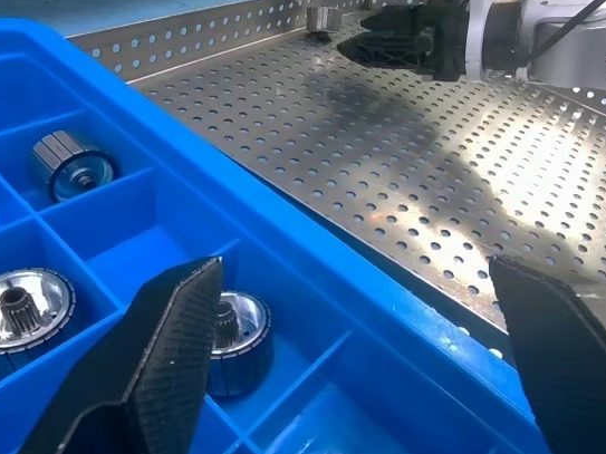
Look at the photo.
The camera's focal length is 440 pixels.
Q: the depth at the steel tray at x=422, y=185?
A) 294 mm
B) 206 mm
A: A)
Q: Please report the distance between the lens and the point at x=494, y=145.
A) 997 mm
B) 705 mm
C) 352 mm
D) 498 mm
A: C)
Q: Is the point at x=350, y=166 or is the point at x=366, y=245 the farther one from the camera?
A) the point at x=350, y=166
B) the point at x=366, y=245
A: A)
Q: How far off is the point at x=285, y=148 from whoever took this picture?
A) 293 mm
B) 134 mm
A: A)
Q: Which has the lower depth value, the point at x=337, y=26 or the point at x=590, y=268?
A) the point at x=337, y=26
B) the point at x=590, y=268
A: B)
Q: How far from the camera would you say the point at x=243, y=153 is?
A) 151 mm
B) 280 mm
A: B)
